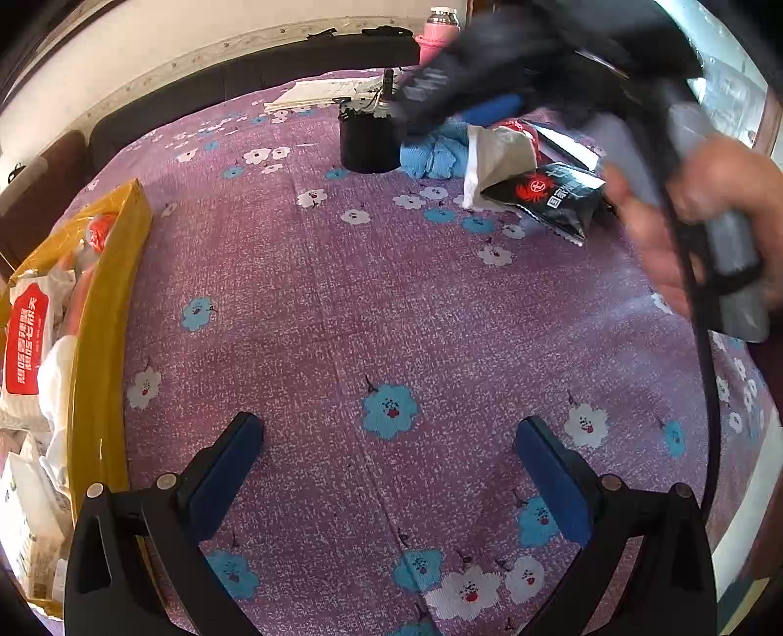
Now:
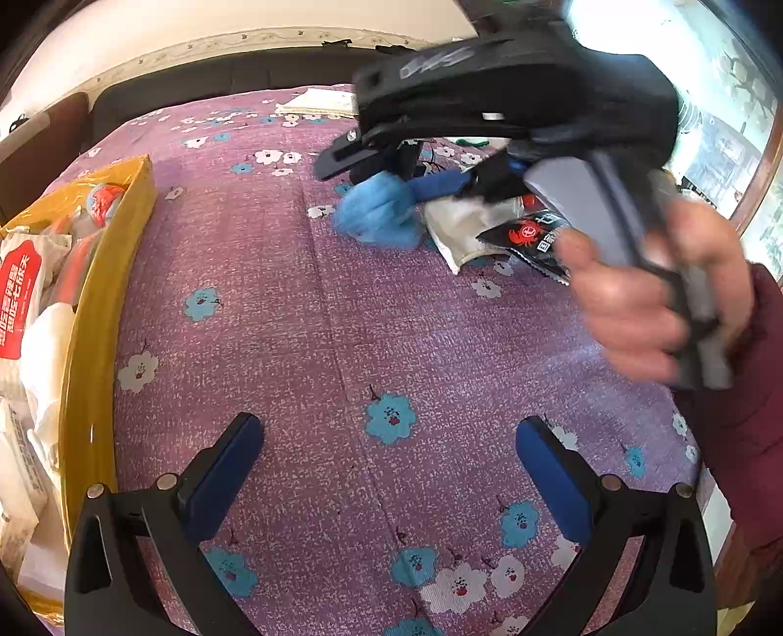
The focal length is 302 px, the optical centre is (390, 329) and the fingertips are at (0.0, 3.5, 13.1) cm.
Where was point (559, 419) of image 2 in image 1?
[585, 395]
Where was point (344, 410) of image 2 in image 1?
[339, 405]
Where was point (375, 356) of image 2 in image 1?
[371, 344]
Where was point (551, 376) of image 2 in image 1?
[574, 347]
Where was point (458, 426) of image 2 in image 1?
[466, 414]
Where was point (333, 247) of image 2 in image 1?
[326, 236]
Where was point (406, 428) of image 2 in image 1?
[407, 420]
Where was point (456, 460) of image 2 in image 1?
[465, 451]
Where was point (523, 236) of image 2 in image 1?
[531, 191]
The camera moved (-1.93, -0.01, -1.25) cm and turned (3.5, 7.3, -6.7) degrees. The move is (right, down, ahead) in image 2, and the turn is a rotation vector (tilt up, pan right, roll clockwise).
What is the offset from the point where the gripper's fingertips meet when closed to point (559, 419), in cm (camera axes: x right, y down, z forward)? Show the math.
In image 1: (585, 395)
Lens distortion: significant, but it mostly cancels in the depth
Corrected for the turn = (585, 395) rotated by (-3.5, -7.3, 6.7) degrees = (528, 429)
Disparity in x = 528 - 559 = -31 px
Pixels from centre = 528 - 390 = 138 px
Depth = (focal length * move right - pixels from centre * move ahead) / disparity = (302 * (-1.93) - 138 * (-1.25)) / (-31) = (-582.86 - (-172.5)) / (-31) = -410.36 / (-31) = 13.2 cm
Right of the camera: about 8.6 cm
Down from the camera: about 4.7 cm
From the fingertips = (right, down, depth) - fingertips = (8.6, 4.7, 13.2) - (0.0, 3.5, 13.1) = (8.6, 1.2, 0.1) cm
Would the fingertips close on that exact spot? no
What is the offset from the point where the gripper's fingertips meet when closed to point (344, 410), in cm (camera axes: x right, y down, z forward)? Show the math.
In image 1: (339, 405)
Lens distortion: small
Corrected for the turn = (339, 405) rotated by (-3.5, -7.3, 6.7) degrees = (287, 419)
Disparity in x = 287 - 344 = -57 px
Pixels from centre = 287 - 390 = -103 px
Depth = (focal length * move right - pixels from centre * move ahead) / disparity = (302 * (-1.93) - (-103) * (-1.25)) / (-57) = (-582.86 - 128.75) / (-57) = -711.61 / (-57) = 12.5 cm
Right of the camera: about -2.0 cm
Down from the camera: about 3.5 cm
From the fingertips = (right, down, depth) - fingertips = (-2.0, 3.5, 12.5) - (0.0, 3.5, 13.1) = (-2.0, 0.0, -0.6) cm
Would the fingertips close on that exact spot? yes
